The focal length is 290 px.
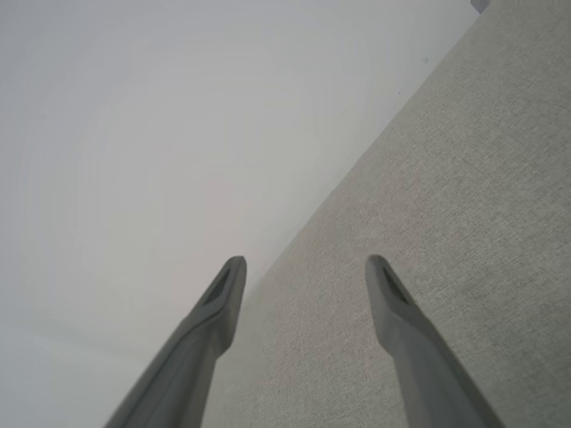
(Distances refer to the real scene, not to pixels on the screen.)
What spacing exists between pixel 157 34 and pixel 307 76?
0.833ft

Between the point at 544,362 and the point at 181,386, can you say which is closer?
the point at 181,386

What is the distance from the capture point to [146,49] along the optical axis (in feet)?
1.61

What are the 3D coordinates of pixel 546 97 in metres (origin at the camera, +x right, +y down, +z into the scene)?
(0.177, -0.079, 0.185)

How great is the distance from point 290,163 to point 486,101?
1.285 feet

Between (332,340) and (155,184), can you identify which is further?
(155,184)

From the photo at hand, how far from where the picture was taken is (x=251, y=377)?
370mm

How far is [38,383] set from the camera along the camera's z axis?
0.93 metres

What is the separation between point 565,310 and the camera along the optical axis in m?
0.13

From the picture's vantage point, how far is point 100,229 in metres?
0.68

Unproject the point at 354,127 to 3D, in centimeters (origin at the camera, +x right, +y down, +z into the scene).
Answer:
(13.1, -16.4, 55.1)

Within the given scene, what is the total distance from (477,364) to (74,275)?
0.88 m

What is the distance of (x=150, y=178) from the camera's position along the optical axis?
614mm

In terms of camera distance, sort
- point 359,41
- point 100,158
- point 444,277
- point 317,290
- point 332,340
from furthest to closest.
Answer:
point 100,158 → point 359,41 → point 317,290 → point 332,340 → point 444,277

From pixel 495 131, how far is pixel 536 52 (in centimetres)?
7.4

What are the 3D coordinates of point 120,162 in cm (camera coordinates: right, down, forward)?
(-32.7, -10.2, 59.6)

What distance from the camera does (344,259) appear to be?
304 mm

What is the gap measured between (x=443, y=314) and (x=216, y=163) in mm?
505

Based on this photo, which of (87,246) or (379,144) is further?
(87,246)

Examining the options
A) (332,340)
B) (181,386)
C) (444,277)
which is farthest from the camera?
(332,340)

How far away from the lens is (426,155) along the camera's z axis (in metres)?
0.27

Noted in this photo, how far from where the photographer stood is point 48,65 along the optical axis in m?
0.49

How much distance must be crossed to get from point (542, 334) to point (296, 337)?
228 millimetres
